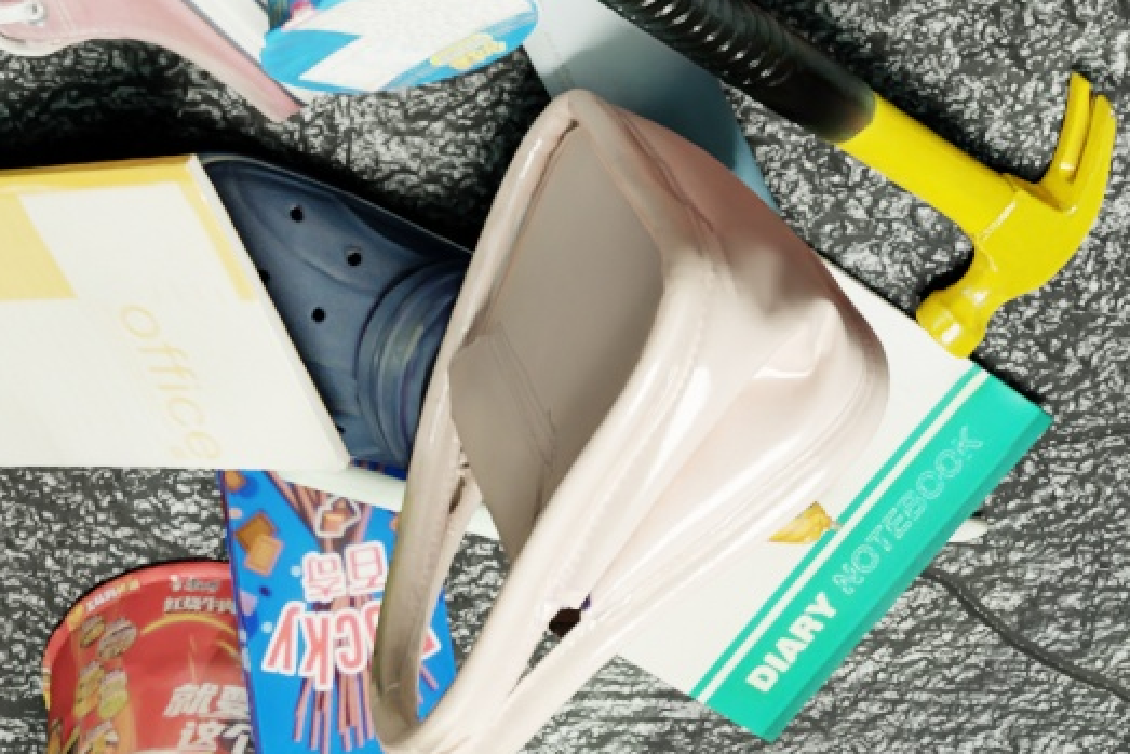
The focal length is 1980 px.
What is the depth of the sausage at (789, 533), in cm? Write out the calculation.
Edge pixels: (467, 531), (835, 524)
Physical size ≈ 16.1 cm
Size in the image = √((835 − 467)² + (531 − 524)²) = 368 px
Depth = focal length × physical size / size in the image = 1980 × 16.1 / 368 = 86.6 cm
